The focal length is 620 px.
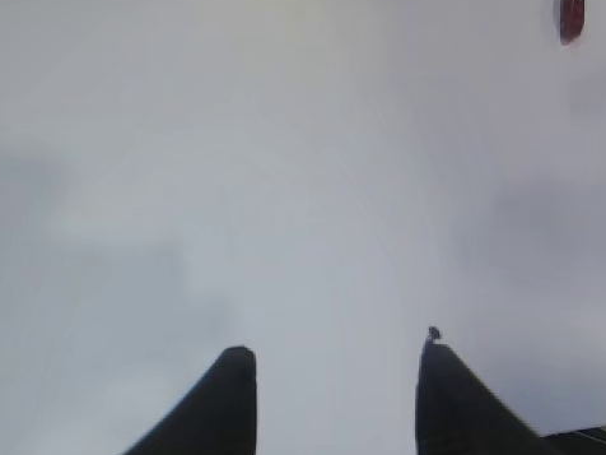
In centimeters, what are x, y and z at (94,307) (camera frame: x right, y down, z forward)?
(-11.3, 4.3, 34.6)

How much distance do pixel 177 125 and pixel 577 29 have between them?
253mm

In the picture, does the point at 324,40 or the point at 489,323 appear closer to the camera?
the point at 489,323

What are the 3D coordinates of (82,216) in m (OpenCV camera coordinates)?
(-0.123, -0.006, 0.357)

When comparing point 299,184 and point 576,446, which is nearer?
point 299,184

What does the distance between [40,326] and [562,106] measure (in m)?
0.327

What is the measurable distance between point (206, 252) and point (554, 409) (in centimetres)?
21.0

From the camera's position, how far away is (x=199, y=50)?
0.382 meters

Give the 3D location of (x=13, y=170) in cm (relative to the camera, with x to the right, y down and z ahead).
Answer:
(-16.3, -3.2, 36.2)

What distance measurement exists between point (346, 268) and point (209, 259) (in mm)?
78

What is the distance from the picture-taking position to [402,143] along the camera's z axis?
1.220 feet

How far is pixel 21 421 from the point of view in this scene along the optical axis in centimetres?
33.2

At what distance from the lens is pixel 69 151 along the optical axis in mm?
366

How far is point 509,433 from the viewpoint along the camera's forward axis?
85mm

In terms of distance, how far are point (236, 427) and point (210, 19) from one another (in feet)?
1.089

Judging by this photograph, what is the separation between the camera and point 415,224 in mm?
361

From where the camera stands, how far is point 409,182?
0.366 metres

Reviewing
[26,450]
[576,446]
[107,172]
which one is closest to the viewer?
[26,450]

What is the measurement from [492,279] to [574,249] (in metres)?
0.053

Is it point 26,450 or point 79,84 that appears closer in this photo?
point 26,450

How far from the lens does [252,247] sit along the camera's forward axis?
0.356 meters

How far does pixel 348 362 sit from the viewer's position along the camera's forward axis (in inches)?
13.50

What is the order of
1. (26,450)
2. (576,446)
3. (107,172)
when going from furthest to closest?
1. (576,446)
2. (107,172)
3. (26,450)
